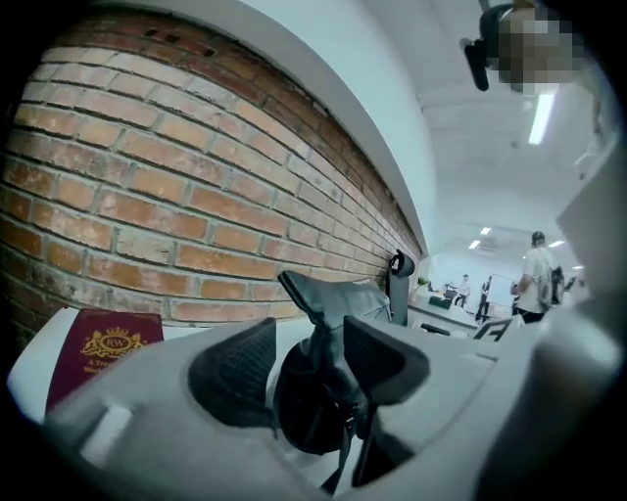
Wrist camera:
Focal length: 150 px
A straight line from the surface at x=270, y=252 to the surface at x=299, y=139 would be thirty-three centimetres long.
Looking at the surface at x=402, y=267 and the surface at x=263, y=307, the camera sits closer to the surface at x=263, y=307.
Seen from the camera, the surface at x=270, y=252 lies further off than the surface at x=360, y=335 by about twenty-nine centimetres.
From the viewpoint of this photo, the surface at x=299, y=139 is thirty-six centimetres away.
